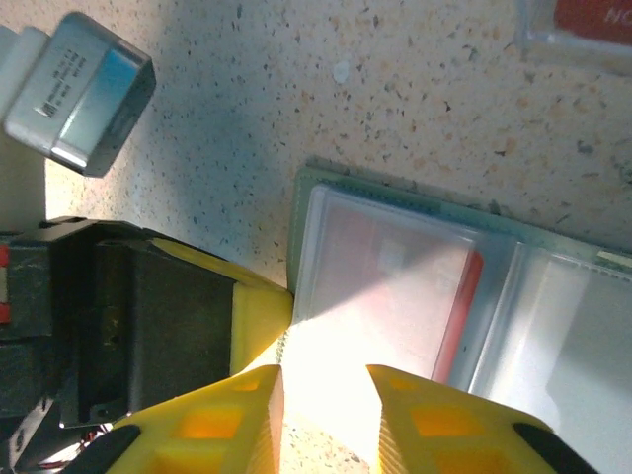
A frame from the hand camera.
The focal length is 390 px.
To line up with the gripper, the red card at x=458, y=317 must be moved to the left in this image.
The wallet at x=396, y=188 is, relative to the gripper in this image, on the right.
